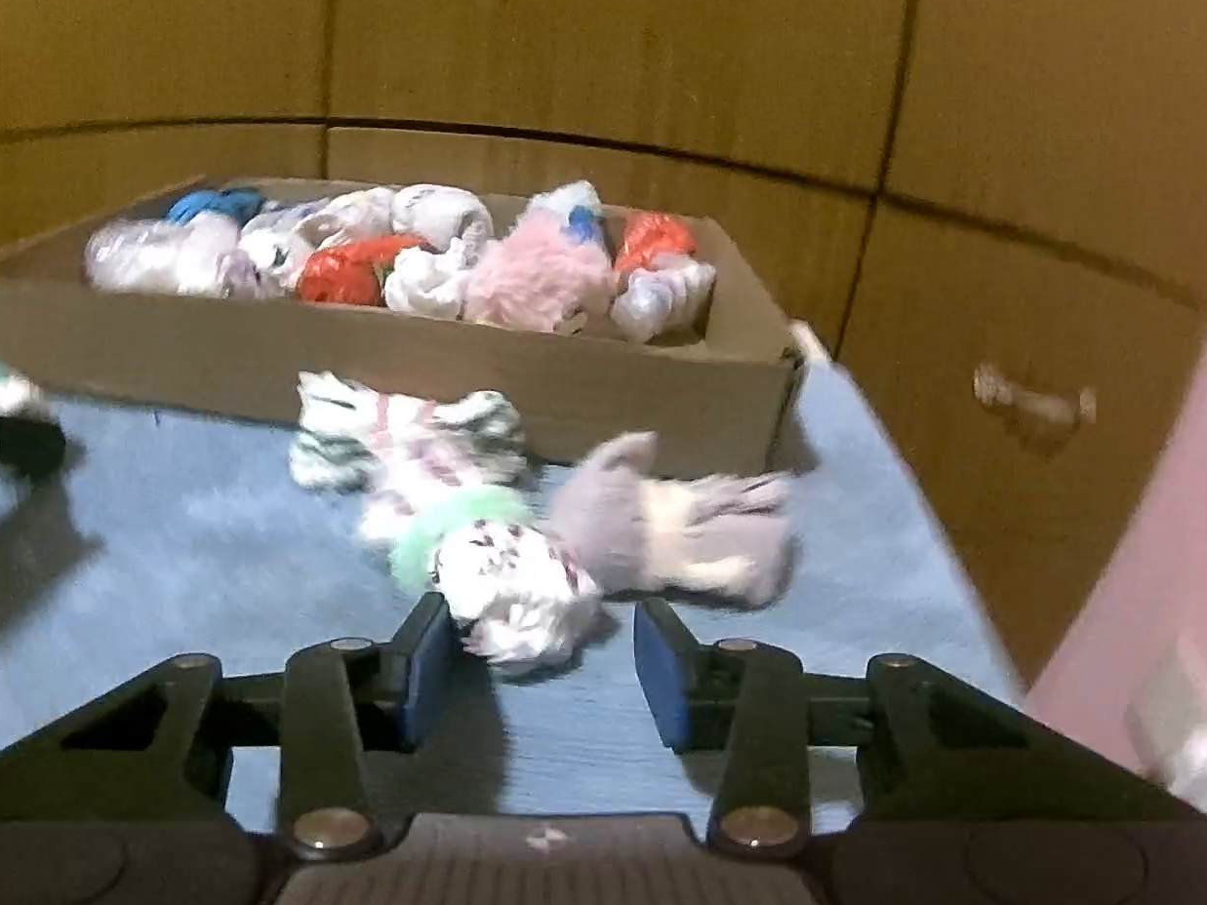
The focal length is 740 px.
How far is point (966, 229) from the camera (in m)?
0.39
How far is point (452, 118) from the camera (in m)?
0.40
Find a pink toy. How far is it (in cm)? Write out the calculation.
Pixel: (541, 278)
Edge pixels: (480, 259), (613, 285)
Size in pixels = √((613 − 480)² + (285 − 259)²) = 136 px
Actual size ≈ 5.5 cm
Distance = focal length × actual size / size in pixels = 740 × 5.5 / 136 = 29.9 cm
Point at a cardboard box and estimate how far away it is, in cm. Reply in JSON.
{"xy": [714, 397], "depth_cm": 22.1}
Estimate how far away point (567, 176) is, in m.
0.41
